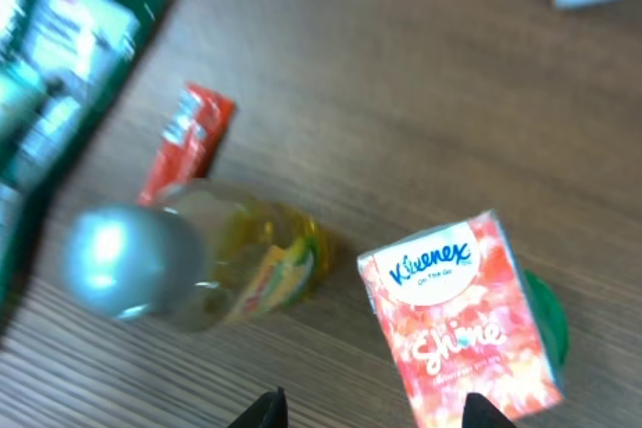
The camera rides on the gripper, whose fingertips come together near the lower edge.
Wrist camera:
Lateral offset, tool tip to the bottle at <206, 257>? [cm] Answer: Left 5.4 centimeters
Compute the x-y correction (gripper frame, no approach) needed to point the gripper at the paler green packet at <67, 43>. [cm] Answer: Left 19.7 centimeters and up 7.2 centimeters
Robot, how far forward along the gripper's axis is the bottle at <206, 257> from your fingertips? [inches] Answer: 2.3 inches
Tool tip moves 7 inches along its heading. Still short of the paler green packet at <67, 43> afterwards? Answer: Yes
